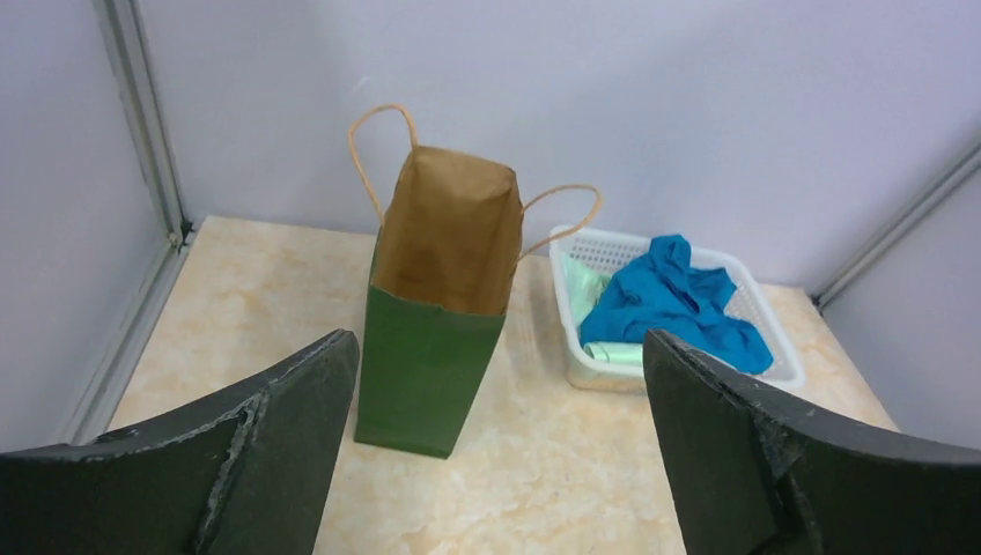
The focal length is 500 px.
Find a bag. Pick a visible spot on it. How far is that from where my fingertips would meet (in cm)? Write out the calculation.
Where the fingertips would meet: pixel (498, 342), depth ≈ 14.9 cm
Bag: pixel (448, 254), depth ≈ 60.7 cm
Ahead = object depth − fingertip depth = 60.7 − 14.9 = 45.8 cm
Right of the fingertips ≈ -6.1 cm
Down from the fingertips ≈ -4.7 cm
Distance = √(ahead² + right² + down²) = √(45.8² + (-6.1)² + (-4.7)²) = 46.4 cm
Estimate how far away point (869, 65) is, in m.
0.683
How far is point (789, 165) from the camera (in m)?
0.796
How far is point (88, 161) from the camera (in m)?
0.539
